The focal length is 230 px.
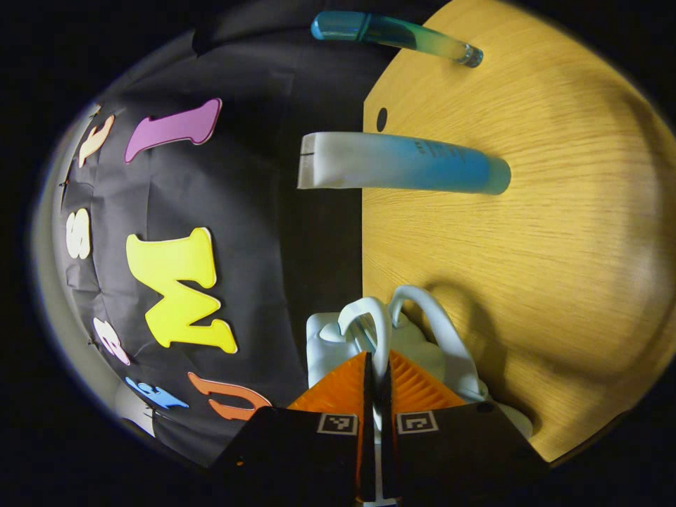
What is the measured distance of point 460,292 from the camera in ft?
0.486

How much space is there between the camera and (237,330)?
473 millimetres

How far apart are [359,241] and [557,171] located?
0.415 meters

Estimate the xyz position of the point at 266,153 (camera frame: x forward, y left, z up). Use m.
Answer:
(0.416, 0.162, 0.238)

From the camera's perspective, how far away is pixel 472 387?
3.75 inches

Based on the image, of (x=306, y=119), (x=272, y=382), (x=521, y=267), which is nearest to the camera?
(x=521, y=267)

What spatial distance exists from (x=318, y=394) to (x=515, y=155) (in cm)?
17.4

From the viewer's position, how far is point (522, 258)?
90mm

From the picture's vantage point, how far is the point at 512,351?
9.1 centimetres

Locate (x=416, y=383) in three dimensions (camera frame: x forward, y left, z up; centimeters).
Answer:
(8.8, -3.5, -7.4)

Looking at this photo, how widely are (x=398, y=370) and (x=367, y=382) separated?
0.068 ft

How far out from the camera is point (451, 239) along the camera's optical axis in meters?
0.159

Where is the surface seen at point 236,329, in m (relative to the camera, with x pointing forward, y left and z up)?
(0.472, 0.251, -0.200)

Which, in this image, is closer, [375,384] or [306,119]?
[375,384]

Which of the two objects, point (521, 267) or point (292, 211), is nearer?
point (521, 267)

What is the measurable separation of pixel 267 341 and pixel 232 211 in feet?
1.129

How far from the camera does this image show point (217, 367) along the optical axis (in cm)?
49.4

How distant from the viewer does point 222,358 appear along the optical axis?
1.599ft

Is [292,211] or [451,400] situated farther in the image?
[292,211]

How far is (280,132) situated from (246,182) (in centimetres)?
14.4

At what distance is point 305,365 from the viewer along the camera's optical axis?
502 mm

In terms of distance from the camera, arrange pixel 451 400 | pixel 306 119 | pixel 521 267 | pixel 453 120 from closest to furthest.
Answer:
pixel 451 400
pixel 521 267
pixel 453 120
pixel 306 119

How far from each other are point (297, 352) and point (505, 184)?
1.807ft
